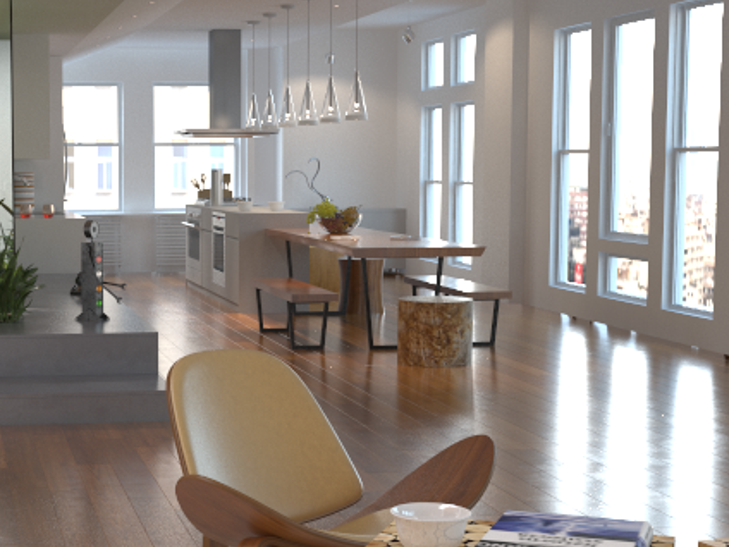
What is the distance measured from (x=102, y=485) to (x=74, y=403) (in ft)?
4.73

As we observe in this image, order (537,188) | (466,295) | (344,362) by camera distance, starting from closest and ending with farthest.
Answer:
(344,362)
(466,295)
(537,188)

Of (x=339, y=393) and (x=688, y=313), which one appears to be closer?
(x=339, y=393)

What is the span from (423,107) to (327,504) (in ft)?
41.5

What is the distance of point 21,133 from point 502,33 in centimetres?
446

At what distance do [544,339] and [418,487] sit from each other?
700 cm

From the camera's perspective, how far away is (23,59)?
38.8 ft

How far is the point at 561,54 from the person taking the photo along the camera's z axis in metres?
13.0

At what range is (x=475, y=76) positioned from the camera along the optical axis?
14.9 metres

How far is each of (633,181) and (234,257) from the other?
3.29 meters

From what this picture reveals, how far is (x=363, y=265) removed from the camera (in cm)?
1022

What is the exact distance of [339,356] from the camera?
9898 millimetres

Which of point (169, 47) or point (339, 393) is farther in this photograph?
point (169, 47)

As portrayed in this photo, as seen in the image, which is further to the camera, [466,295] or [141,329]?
[466,295]

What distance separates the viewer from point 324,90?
17139 mm

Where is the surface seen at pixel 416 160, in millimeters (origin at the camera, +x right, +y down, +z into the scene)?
(547, -1210, 16681)

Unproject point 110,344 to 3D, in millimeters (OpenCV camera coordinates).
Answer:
(-1318, 371, 7855)

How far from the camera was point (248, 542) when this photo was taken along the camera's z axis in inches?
142

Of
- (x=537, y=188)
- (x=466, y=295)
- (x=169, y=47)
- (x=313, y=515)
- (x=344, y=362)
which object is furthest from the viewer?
(x=169, y=47)

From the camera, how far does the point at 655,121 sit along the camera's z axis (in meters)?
11.2

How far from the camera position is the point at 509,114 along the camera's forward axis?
13.6 meters

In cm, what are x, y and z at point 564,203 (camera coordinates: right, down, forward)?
(164, -57, 1302)

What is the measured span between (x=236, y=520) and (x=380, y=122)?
1393cm
